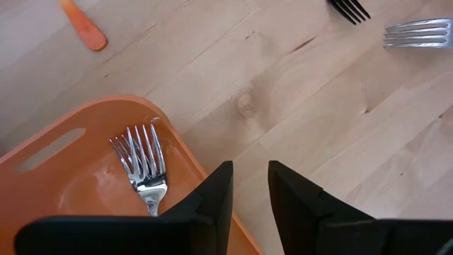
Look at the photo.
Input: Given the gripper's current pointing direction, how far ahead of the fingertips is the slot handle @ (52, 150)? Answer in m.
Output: 0.036 m from the fingertips.
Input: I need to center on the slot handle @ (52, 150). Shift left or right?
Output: Easy: left.
